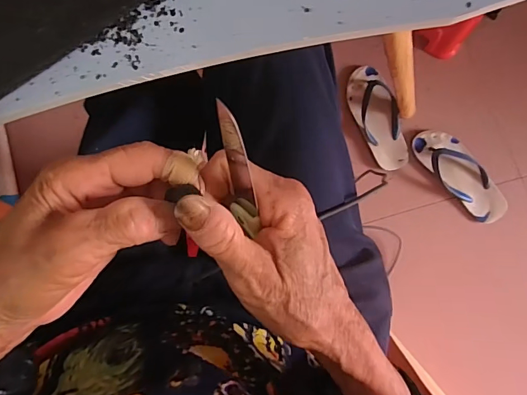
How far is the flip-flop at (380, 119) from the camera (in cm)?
91.6
